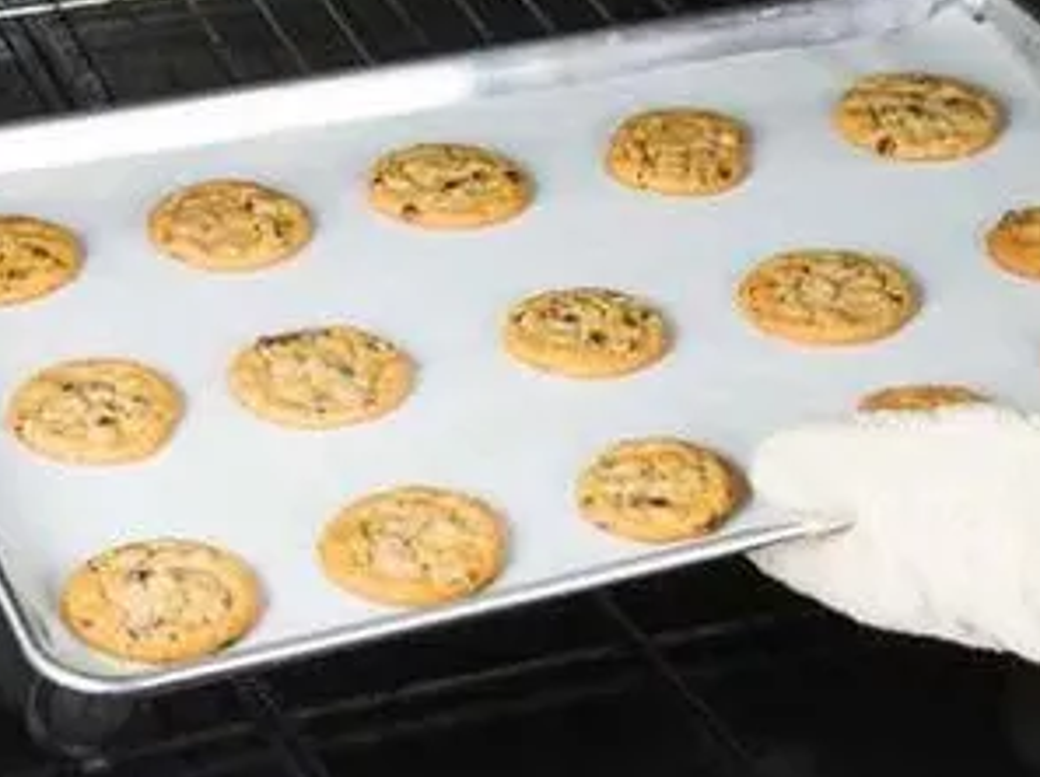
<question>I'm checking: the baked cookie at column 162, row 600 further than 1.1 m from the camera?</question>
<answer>Yes.</answer>
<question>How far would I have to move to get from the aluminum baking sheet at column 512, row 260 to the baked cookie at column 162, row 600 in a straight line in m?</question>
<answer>0.33</answer>
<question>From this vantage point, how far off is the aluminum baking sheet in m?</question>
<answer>2.00</answer>
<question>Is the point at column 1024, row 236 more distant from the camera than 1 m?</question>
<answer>Yes.</answer>
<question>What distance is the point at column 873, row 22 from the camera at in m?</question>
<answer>2.18</answer>
